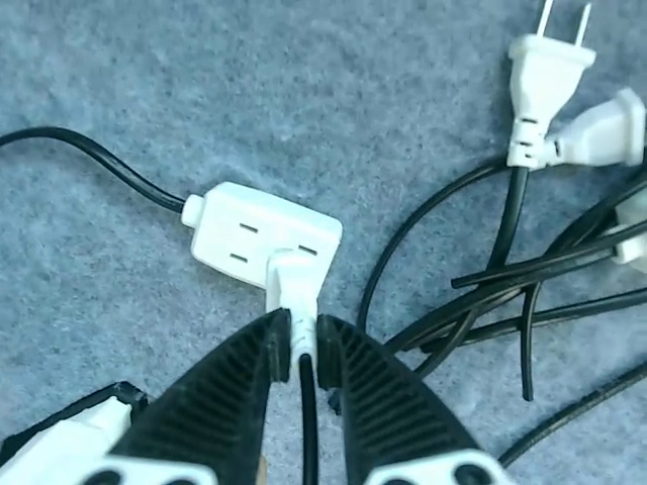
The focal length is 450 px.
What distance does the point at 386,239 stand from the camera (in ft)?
0.55

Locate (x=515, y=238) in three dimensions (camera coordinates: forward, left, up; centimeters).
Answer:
(16.4, -6.6, 0.2)

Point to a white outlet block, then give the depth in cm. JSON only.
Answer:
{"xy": [247, 230], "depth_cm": 15.4}

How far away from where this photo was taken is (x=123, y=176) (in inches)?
6.46

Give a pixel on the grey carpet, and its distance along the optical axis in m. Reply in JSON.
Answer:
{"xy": [131, 61], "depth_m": 0.156}

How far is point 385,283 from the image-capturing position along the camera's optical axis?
17.2cm

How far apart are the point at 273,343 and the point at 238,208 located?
0.06 m

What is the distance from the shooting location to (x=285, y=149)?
161mm

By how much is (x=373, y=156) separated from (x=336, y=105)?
21 millimetres

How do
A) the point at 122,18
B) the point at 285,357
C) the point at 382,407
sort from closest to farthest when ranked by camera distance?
the point at 382,407 → the point at 285,357 → the point at 122,18

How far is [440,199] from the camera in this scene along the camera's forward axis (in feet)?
0.53

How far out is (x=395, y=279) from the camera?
171 millimetres

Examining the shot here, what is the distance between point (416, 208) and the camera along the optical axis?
0.16 metres

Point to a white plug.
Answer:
(292, 284)

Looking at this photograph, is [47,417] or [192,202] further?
[47,417]

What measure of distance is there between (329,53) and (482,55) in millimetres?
49

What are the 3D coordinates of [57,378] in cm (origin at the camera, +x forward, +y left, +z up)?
(19.7, 11.9, -5.8)

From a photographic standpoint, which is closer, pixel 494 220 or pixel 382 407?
pixel 382 407

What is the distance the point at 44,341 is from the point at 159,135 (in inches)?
4.07

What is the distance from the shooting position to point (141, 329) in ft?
0.62
